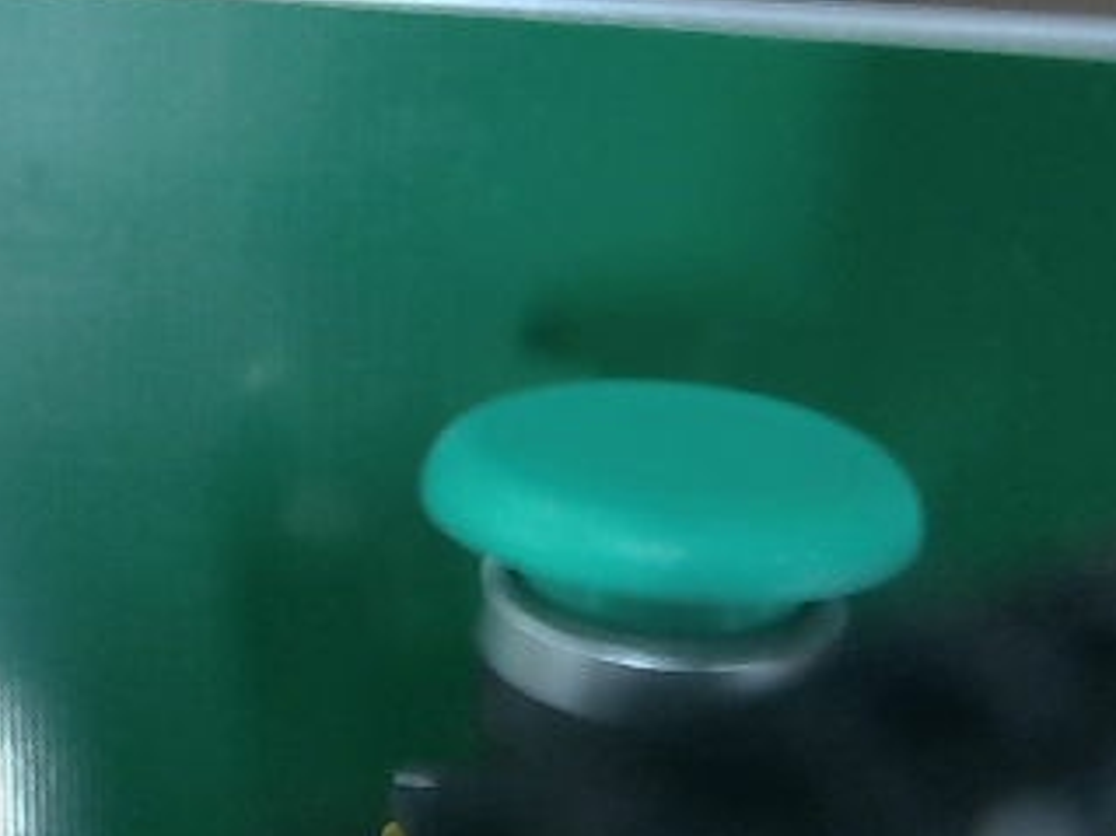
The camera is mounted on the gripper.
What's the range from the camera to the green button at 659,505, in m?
0.129 m
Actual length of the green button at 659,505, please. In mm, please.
40 mm
